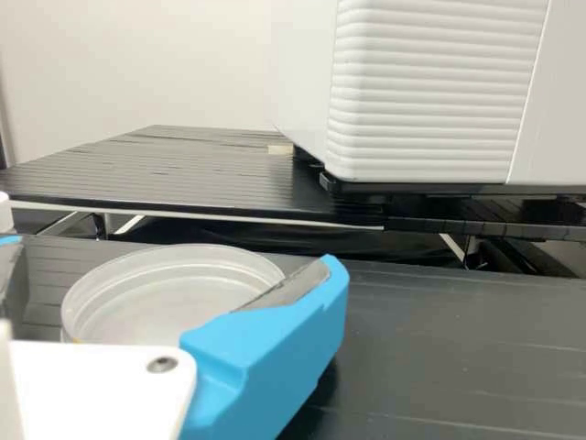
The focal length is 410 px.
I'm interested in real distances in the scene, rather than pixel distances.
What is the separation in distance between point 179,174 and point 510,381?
1.272ft

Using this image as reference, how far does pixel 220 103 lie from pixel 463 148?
0.740 metres

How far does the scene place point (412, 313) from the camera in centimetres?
20.4

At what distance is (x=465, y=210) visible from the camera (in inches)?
14.53

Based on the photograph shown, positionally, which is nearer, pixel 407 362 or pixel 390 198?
pixel 407 362

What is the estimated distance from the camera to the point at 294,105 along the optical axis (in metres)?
0.440

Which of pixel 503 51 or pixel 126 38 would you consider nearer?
pixel 503 51

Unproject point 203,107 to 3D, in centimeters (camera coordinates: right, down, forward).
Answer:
(-20.2, -25.4, 94.0)

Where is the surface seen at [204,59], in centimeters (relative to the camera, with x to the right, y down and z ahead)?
(-19.2, -34.9, 90.4)

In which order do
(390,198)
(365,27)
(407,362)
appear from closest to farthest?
(407,362) < (365,27) < (390,198)

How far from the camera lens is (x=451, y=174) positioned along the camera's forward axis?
28.9cm

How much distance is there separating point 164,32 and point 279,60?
49.0cm

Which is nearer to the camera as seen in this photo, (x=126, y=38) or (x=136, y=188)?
(x=136, y=188)

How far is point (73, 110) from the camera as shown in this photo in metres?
0.957

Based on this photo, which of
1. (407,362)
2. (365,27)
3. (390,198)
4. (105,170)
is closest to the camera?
(407,362)

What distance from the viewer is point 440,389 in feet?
0.508

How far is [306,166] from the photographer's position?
0.546 m

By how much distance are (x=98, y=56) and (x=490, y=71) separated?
0.893 metres

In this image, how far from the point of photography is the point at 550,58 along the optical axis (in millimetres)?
265

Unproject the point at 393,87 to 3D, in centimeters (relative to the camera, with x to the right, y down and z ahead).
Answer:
(6.4, -8.4, 26.4)

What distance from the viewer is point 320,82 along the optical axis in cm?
32.9

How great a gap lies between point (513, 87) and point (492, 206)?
0.141 m

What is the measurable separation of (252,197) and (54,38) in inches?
31.46
